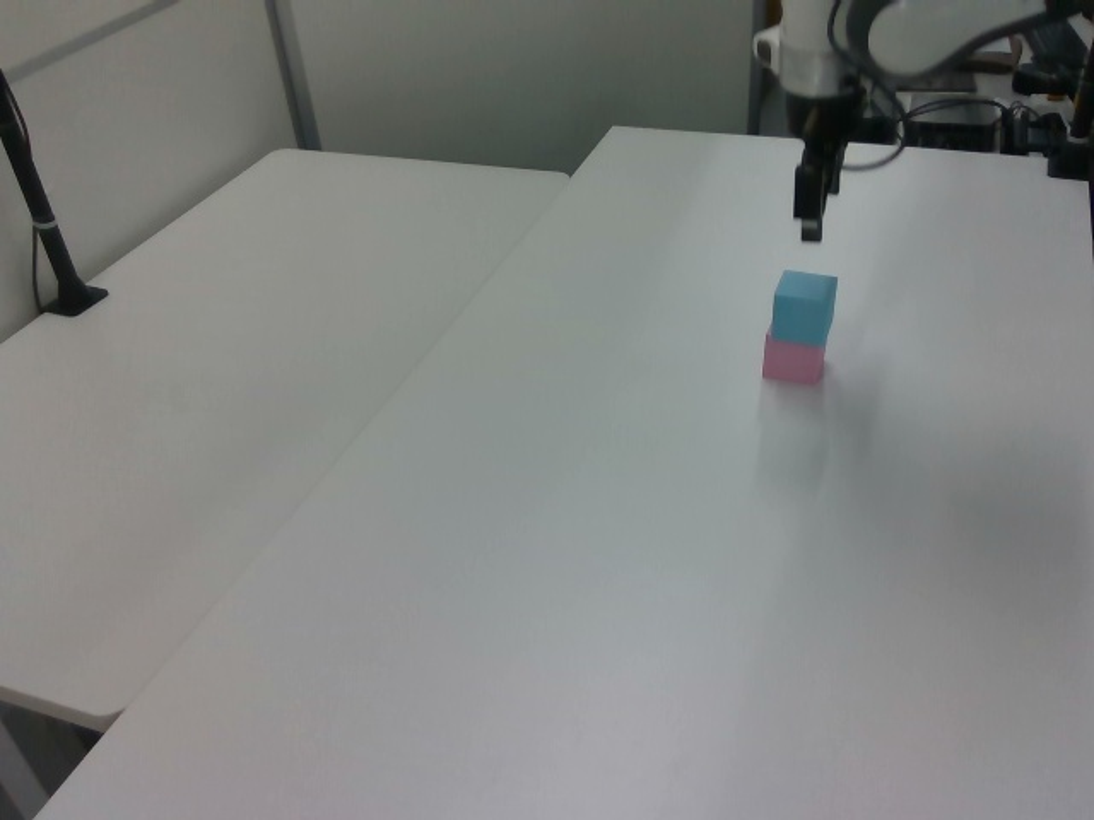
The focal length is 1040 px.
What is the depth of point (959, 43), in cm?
85.3
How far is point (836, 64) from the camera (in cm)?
98.6
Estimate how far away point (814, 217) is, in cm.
107.6
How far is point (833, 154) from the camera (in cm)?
107.9
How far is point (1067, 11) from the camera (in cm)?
82.1
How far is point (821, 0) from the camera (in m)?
0.945
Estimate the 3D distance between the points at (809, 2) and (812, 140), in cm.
14.7
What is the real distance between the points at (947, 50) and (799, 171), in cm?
21.6
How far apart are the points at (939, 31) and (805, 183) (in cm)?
23.1
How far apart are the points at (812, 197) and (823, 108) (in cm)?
8.8
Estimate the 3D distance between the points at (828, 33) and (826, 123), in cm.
9.7
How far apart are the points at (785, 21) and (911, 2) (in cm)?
17.1
